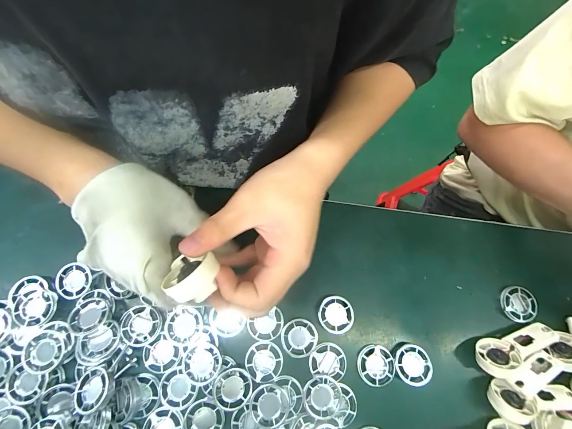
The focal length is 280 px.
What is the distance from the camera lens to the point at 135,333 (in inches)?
11.25

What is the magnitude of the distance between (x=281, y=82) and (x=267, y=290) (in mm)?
157

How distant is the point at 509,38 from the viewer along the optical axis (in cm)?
149.6

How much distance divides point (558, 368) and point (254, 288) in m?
0.338

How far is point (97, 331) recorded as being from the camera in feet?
0.929

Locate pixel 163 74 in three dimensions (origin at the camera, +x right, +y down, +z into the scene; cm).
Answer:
(-8.5, -9.8, 19.7)

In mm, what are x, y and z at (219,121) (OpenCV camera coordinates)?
(-58, -81, 247)

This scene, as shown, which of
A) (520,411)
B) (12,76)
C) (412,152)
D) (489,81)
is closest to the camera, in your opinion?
(12,76)

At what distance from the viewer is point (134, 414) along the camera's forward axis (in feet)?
0.893

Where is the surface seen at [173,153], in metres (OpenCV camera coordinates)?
(-0.114, -0.062, 0.285)

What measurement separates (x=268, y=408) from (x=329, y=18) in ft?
1.105

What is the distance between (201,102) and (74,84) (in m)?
0.089

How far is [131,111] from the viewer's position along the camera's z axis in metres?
0.225

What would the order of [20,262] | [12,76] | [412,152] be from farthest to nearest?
1. [412,152]
2. [20,262]
3. [12,76]

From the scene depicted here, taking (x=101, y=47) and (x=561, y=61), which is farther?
(x=561, y=61)

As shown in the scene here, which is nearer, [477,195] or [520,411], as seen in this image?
[520,411]

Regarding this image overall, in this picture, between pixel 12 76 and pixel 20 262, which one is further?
pixel 20 262

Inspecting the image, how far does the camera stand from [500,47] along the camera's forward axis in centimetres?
153.5

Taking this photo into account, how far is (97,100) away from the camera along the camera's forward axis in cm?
21.2

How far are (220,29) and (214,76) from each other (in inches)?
1.24

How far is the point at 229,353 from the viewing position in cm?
29.5

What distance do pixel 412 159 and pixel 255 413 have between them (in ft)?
4.171

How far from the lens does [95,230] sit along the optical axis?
0.208m
